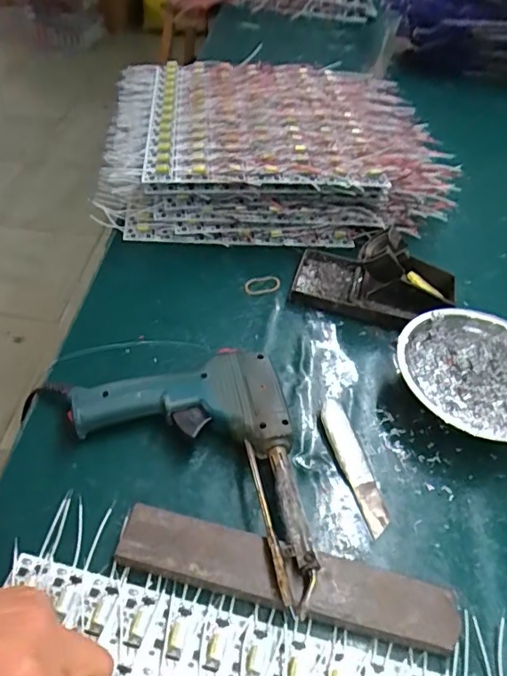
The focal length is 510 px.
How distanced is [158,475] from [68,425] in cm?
7.9

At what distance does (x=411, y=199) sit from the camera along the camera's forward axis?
0.53 metres

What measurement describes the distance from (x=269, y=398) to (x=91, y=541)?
0.482 feet

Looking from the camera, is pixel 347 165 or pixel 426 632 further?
pixel 347 165

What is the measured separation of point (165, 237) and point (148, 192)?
0.155ft

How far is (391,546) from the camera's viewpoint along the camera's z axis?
1.089 ft

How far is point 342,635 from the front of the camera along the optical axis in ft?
0.96

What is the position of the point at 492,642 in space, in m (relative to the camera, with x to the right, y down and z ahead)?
(0.139, 0.177, 0.298)

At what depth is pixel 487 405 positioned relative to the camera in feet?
1.33

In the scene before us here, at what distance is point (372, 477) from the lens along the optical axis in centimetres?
36.1

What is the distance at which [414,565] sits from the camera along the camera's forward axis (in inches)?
12.78

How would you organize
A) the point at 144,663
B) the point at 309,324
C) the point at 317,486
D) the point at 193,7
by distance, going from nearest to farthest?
the point at 144,663 < the point at 317,486 < the point at 309,324 < the point at 193,7

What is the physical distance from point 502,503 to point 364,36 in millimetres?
965

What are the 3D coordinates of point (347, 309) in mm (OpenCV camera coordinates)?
(85, -26, 463)

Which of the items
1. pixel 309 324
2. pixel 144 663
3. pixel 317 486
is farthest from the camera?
pixel 309 324

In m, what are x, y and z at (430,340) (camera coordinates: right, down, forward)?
(0.150, 0.002, 0.432)

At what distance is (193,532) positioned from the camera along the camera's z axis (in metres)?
0.31

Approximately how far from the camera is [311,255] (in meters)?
0.51

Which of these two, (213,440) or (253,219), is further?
(253,219)

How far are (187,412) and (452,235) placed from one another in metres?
0.37

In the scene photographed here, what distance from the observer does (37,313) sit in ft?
4.83

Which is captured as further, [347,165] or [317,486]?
[347,165]

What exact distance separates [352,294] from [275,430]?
18.6cm
